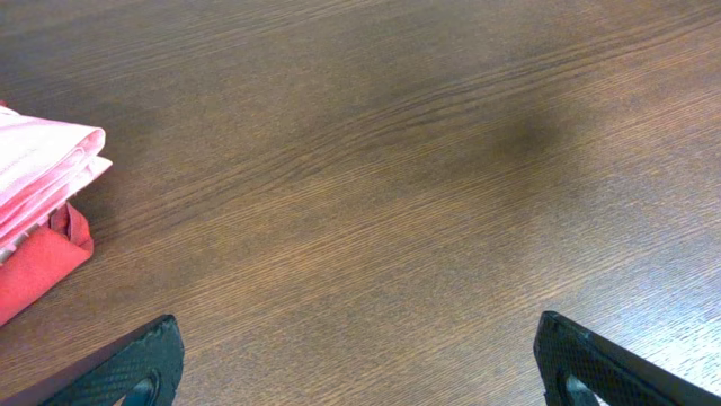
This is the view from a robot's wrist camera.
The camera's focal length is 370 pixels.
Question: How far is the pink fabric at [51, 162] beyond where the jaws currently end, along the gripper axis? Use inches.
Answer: 6.4 inches

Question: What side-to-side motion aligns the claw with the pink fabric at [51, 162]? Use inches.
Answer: left 8.3 inches

